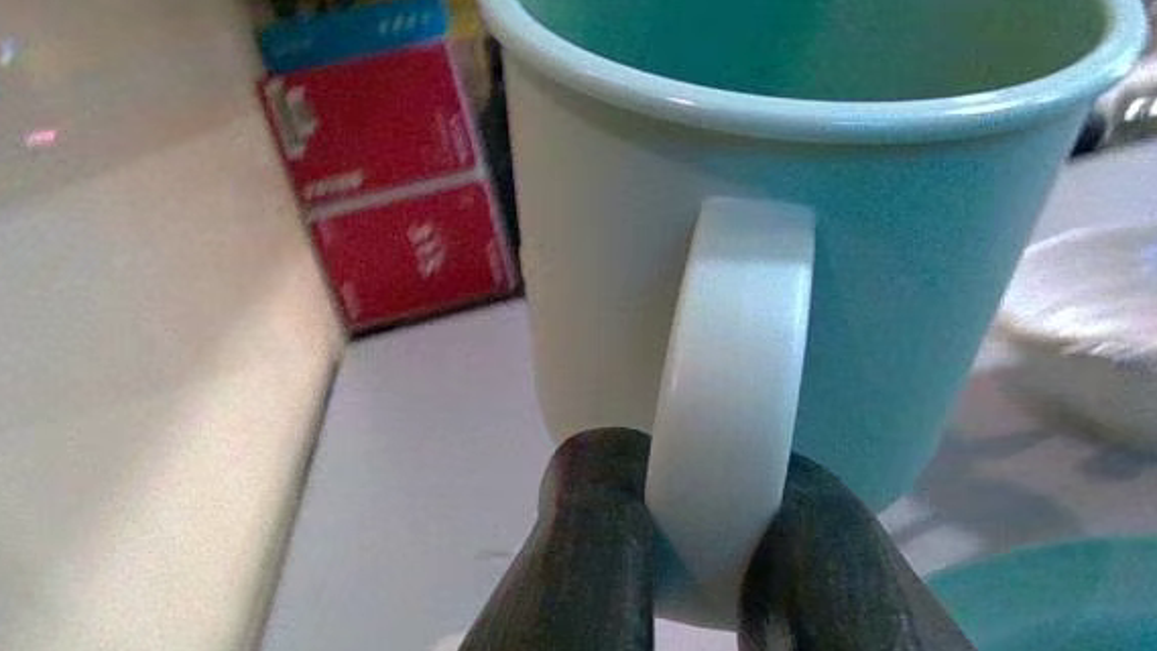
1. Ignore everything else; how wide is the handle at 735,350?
0.012m.
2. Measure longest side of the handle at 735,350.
0.043m.
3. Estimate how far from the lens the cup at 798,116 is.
0.078m.
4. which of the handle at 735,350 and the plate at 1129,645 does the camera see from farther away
The plate.
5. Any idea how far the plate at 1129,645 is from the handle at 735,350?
0.215m.
